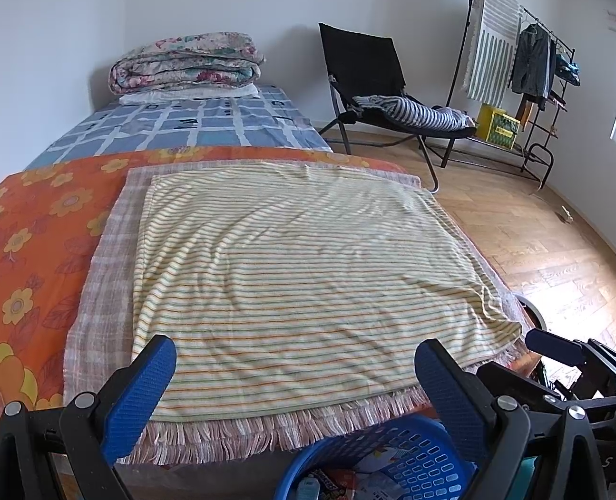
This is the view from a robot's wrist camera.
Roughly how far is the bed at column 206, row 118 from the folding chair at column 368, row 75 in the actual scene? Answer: 1076mm
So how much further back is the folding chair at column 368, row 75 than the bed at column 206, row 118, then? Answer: 559mm
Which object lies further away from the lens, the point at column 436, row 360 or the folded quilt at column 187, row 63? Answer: the folded quilt at column 187, row 63
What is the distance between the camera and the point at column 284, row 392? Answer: 255mm
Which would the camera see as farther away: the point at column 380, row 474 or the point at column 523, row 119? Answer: the point at column 523, row 119
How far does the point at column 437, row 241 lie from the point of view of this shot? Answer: 502mm
